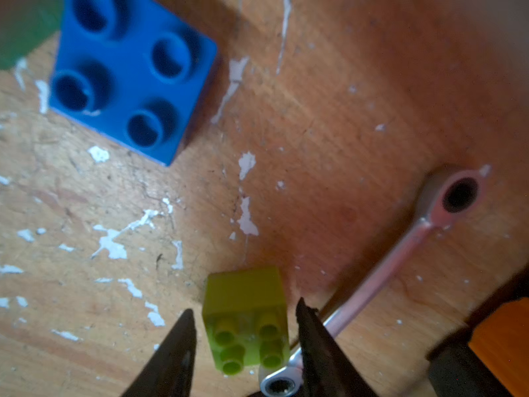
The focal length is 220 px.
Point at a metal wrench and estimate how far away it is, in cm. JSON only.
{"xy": [384, 272], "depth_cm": 9.4}
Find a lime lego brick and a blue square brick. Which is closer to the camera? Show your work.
Lime lego brick: pixel (243, 291), depth ≈ 8.6 cm
Blue square brick: pixel (132, 78), depth ≈ 5.2 cm
Depths: 5.2 < 8.6
Answer: blue square brick
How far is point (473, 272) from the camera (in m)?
0.105
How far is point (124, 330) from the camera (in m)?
0.104
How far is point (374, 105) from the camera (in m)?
0.074
